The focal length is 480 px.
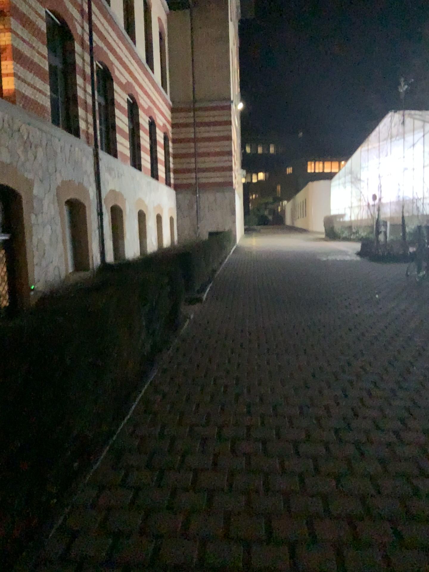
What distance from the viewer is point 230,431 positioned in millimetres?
3205

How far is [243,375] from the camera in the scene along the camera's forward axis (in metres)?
4.28

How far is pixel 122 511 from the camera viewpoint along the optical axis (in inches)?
92.3

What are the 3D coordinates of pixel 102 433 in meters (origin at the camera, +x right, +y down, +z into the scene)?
(-0.74, 1.03, 3.19)

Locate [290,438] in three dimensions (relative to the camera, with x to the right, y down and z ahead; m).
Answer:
(0.50, 1.03, 3.10)

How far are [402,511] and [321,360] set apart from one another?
241cm

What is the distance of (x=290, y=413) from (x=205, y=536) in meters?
1.46

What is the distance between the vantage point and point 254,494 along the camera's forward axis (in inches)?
98.3

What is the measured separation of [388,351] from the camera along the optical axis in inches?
193

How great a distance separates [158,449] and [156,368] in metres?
1.57

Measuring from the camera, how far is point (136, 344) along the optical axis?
4504mm

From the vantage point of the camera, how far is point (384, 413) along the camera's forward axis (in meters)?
3.44

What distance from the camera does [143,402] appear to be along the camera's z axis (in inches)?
146

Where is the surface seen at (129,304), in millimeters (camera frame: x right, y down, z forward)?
(-753, 217, 4273)

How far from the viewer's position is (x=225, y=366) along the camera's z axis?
454 cm

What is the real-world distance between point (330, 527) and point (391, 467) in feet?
2.28

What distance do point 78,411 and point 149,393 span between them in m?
0.89
